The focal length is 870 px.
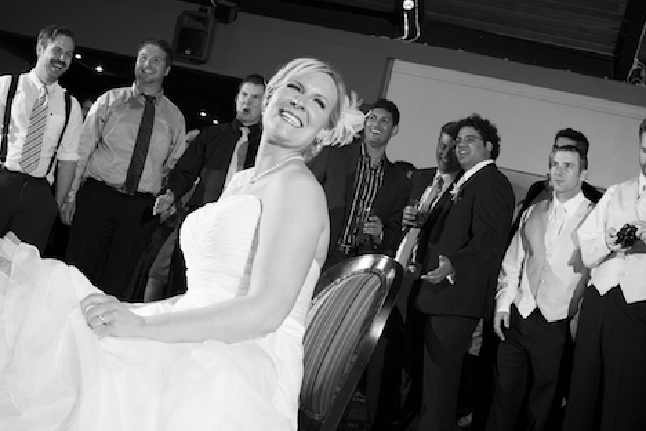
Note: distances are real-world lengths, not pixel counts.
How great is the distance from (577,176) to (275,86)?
108 inches

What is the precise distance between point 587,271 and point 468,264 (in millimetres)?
581

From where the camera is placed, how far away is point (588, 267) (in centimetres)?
398

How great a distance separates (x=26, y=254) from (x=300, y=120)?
0.68 m

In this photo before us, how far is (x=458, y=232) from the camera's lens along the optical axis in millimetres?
4294

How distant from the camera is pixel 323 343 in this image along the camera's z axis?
199 cm

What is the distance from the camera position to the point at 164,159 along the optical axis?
17.3 ft

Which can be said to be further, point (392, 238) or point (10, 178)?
point (392, 238)

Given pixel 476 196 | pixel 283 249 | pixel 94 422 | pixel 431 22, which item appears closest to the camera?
pixel 94 422

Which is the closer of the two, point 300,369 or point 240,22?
point 300,369

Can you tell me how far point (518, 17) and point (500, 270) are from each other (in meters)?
3.73

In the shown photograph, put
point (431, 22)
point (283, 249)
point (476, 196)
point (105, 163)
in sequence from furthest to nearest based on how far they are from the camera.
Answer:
point (431, 22)
point (105, 163)
point (476, 196)
point (283, 249)

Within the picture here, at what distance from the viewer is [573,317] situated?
4.25 meters

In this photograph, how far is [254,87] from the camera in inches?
211

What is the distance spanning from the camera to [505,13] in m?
7.71

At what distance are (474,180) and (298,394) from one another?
8.45 feet

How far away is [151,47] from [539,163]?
13.5 ft

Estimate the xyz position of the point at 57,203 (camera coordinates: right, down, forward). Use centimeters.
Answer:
(-145, -7, 477)

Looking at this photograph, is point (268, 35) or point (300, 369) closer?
point (300, 369)

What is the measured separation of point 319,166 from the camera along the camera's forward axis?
496cm

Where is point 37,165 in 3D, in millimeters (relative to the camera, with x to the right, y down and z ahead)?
(-1439, -257, 4389)

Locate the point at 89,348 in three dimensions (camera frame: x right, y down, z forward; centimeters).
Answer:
(-41, 23, 154)

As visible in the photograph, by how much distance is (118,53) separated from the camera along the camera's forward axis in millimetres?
8577
